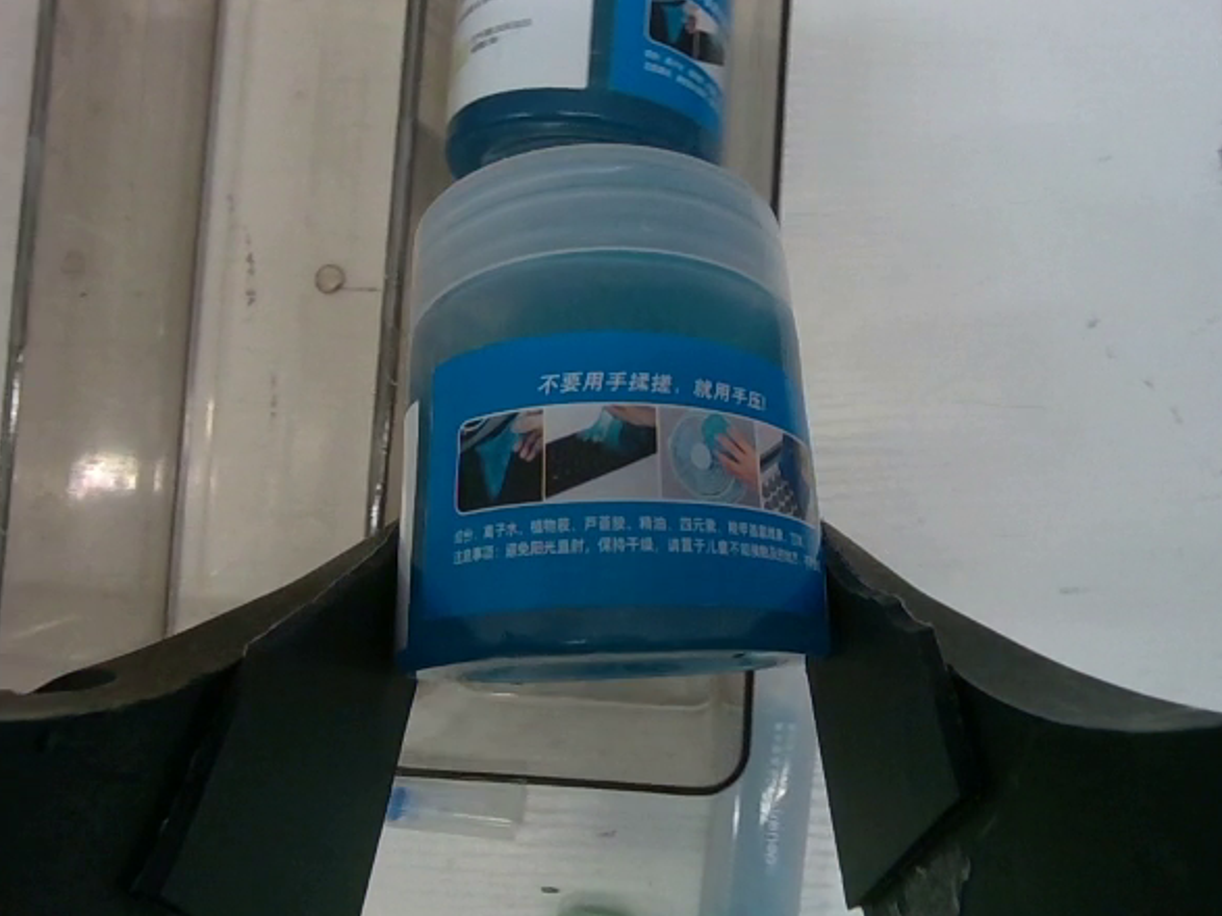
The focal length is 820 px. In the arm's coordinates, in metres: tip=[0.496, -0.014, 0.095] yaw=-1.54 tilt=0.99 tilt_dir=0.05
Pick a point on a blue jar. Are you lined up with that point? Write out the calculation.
Blue jar: at (594, 40)
Going straight down, the gripper lands at: (617, 540)
Gap right in the image ~ -0.006 m
Gap up in the image ~ 0.099 m
Image right, in the arm's axes = (cos(yaw), sin(yaw)) = (cos(-1.54), sin(-1.54)) = (0.031, -1.000)
Image up, in the arm's axes = (-sin(yaw), cos(yaw)) = (1.000, 0.031)
Move = gap right * image right + gap up * image up = -0.006 * (0.031, -1.000) + 0.099 * (1.000, 0.031) = (0.099, 0.009) m
New position = tip + move = (0.496, -0.014) + (0.099, 0.009) = (0.595, -0.005) m
Distance to move = sqrt(0.099**2 + 0.009**2) = 0.099 m
Lined up (within 0.02 m)? 0.099 >= 0.02, so no
